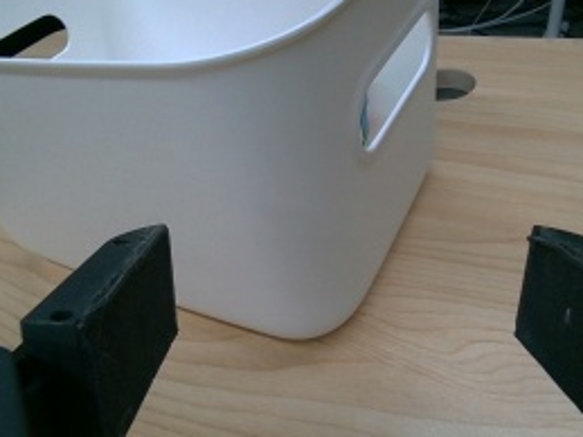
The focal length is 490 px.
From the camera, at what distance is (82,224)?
0.769 ft

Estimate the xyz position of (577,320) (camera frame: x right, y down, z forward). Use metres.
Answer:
(0.048, 0.017, 0.079)

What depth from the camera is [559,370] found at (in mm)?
84

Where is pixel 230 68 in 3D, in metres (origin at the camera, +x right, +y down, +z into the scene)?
(-0.016, -0.039, 0.130)

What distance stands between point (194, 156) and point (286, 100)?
1.39 inches

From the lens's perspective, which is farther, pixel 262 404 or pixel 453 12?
pixel 453 12

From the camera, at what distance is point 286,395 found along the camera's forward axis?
0.711 ft

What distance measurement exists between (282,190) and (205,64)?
1.91 inches

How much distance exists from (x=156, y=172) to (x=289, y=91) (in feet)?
0.191

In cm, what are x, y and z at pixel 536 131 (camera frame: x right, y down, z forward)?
(16.0, -5.7, 31.6)

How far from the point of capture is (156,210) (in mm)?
189

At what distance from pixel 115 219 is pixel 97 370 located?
0.504 ft

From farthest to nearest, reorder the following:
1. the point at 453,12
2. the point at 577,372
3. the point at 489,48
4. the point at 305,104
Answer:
the point at 453,12 → the point at 489,48 → the point at 305,104 → the point at 577,372

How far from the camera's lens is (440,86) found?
381 mm

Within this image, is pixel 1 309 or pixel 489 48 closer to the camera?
pixel 1 309

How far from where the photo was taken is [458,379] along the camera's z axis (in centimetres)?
20.5

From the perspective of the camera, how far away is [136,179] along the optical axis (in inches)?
7.05

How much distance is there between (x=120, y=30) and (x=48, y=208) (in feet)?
0.604

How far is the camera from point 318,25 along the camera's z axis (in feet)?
0.442

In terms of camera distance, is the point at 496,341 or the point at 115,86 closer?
the point at 115,86

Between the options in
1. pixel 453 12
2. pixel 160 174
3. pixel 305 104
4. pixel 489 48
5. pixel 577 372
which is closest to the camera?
pixel 577 372

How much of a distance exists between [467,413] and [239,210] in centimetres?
12.4

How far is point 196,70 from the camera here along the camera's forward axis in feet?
0.429
